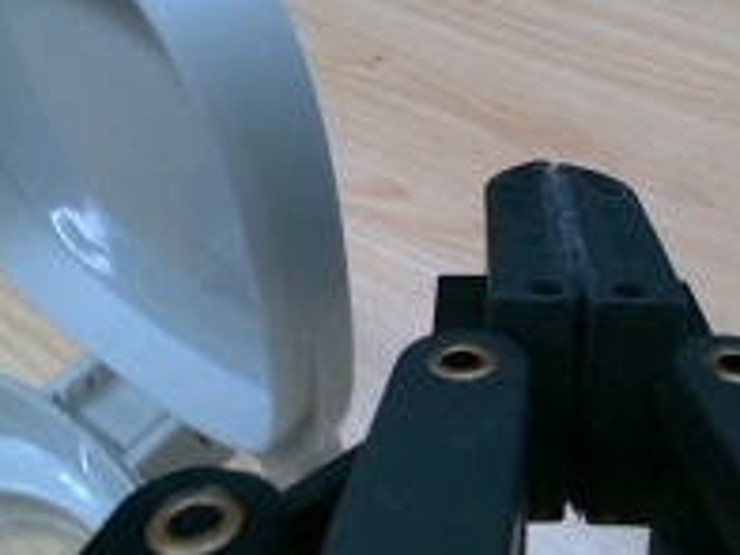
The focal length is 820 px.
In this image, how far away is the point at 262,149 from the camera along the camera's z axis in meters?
0.08

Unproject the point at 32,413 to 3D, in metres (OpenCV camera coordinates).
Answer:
(-0.051, 0.021, 0.137)

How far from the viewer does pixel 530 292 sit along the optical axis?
0.265 feet

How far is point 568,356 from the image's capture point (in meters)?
0.08

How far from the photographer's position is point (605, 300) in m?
0.08

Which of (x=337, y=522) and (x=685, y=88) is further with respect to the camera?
(x=685, y=88)

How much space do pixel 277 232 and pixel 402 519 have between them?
0.131ft

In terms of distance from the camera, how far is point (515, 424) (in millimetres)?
65

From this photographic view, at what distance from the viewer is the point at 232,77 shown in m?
0.08

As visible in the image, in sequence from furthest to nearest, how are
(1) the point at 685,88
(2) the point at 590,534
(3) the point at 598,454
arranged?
1. (1) the point at 685,88
2. (2) the point at 590,534
3. (3) the point at 598,454

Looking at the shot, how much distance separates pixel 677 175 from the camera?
0.30 metres

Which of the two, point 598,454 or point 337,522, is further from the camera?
point 598,454

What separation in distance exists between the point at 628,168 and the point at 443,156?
0.07 metres

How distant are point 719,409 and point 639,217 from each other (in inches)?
1.34

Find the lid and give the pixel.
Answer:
(66,115)

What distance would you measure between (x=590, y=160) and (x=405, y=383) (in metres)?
0.26

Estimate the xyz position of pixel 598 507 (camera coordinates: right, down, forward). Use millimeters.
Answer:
(23, 23, 82)

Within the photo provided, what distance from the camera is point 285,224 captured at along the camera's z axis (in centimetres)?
8.9
